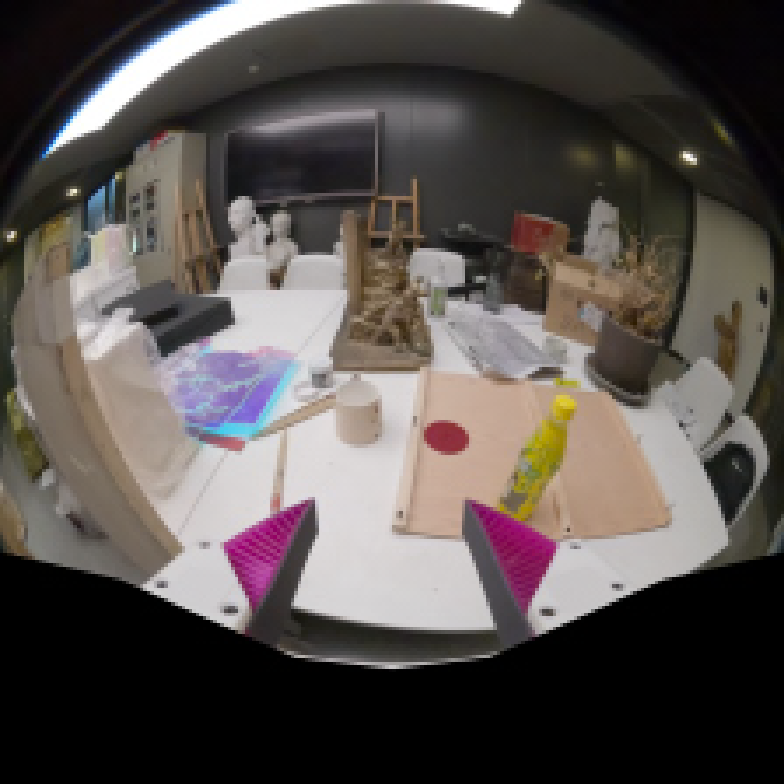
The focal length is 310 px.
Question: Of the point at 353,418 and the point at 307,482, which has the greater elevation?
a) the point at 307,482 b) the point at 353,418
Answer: b

